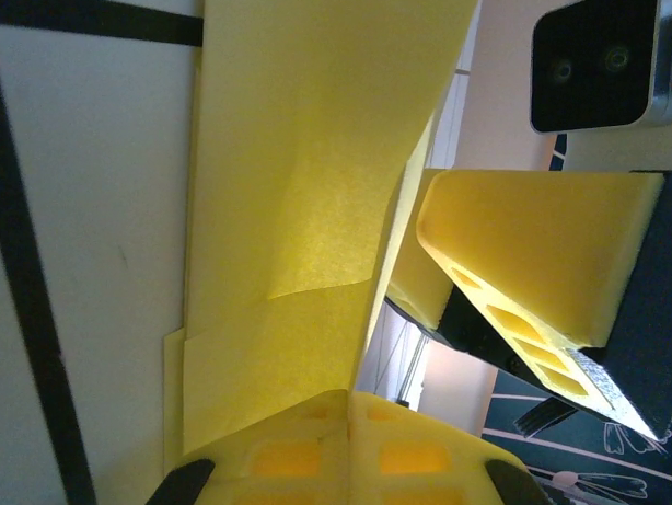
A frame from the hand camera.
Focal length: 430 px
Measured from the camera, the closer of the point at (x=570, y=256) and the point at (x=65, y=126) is the point at (x=65, y=126).
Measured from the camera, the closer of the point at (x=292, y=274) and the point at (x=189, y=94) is the point at (x=189, y=94).
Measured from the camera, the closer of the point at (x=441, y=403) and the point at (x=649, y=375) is the point at (x=649, y=375).
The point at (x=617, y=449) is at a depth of 0.63 m.
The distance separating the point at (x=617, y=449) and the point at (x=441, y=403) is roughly 0.26 m.
